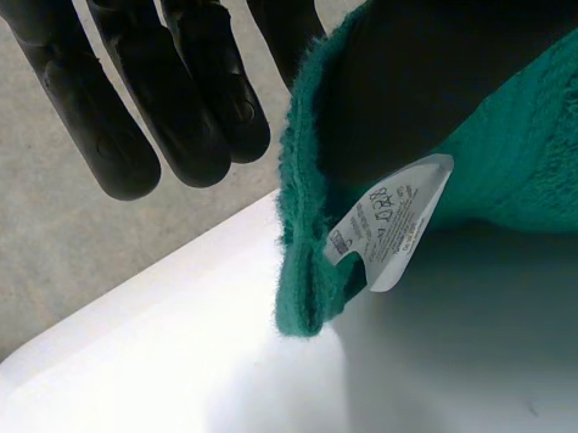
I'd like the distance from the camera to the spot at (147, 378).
About 36.6 centimeters.
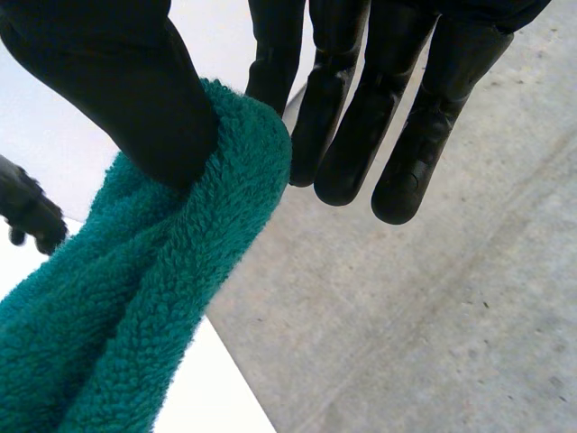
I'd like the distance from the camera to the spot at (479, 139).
About 66.6 centimeters.
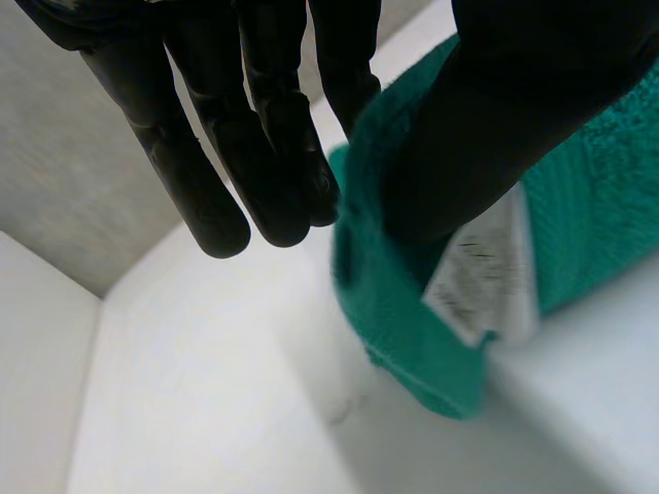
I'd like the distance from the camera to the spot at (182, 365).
About 38.8 centimeters.
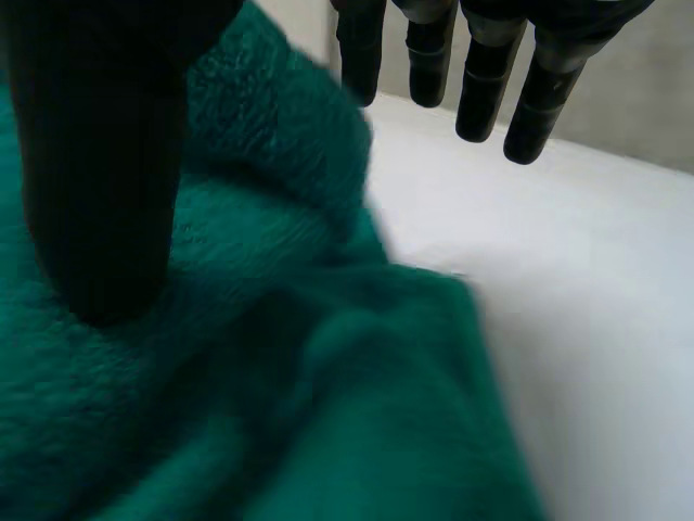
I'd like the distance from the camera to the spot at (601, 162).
About 48.7 centimeters.
